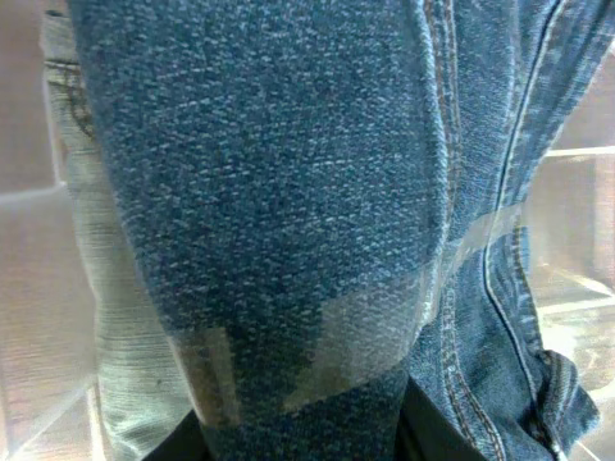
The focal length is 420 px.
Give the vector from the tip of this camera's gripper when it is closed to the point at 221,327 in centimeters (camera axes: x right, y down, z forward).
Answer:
(-1.5, -1.9, -3.0)

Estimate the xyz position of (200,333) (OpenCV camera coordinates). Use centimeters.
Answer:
(-1.7, 1.6, 6.6)

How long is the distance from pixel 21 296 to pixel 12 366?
0.040 meters

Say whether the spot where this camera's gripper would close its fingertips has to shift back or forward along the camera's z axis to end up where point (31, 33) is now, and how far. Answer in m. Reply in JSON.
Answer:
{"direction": "forward", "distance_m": 0.124}

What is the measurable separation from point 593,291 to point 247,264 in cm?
31.0

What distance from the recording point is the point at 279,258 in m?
0.066

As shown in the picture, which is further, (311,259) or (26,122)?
(26,122)

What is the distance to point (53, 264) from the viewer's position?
0.230 metres

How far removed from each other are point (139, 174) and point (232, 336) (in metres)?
0.029

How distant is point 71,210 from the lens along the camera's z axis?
0.752ft

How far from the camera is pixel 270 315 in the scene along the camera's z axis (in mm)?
66

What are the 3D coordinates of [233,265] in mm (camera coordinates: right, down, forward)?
(-11, 5, 65)

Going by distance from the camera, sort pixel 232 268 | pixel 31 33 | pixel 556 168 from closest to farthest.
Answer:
1. pixel 232 268
2. pixel 31 33
3. pixel 556 168

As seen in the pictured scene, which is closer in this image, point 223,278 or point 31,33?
point 223,278

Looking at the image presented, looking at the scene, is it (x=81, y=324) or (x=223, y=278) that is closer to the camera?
(x=223, y=278)

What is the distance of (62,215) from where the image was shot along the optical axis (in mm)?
229

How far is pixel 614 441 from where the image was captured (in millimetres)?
300

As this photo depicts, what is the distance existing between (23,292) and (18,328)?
2.0 centimetres

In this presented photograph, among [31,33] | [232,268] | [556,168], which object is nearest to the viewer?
[232,268]

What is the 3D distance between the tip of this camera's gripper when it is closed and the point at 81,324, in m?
0.191

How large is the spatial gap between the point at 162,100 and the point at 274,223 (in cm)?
2.5

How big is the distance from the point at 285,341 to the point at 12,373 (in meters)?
0.237

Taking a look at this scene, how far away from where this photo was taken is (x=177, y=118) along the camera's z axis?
0.063 m

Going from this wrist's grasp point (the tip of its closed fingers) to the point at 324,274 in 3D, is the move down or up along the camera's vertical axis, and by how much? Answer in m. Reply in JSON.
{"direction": "up", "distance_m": 0.027}

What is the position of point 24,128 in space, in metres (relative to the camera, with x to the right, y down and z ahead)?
(-0.149, -0.054, 0.222)

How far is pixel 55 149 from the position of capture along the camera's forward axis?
22.5 cm

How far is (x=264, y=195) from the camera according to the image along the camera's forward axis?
6.6 cm
